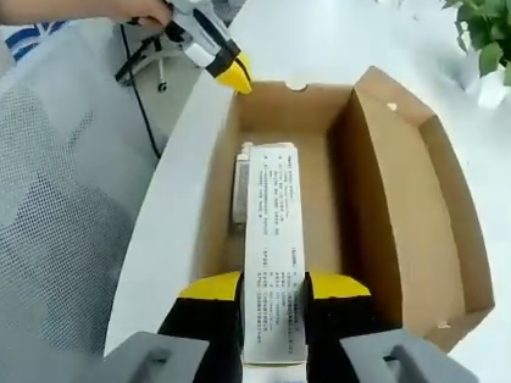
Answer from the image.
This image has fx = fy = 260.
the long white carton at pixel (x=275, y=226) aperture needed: 2.8cm
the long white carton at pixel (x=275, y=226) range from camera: 12.3cm
